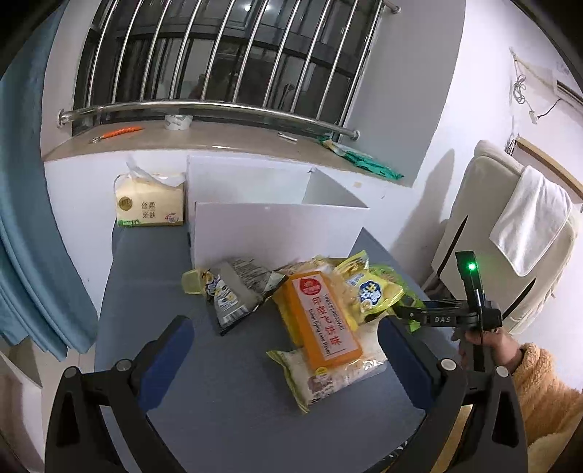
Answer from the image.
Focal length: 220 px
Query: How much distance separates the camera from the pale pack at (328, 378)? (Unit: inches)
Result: 7.5in.
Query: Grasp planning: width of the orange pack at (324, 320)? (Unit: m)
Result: 0.052m.
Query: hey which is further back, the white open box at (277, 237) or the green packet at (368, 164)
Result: The green packet.
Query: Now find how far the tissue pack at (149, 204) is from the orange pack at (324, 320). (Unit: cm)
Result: 33.0cm.
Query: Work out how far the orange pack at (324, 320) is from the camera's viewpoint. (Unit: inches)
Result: 8.8in.
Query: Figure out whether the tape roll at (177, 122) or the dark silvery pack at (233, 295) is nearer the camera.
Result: The dark silvery pack.
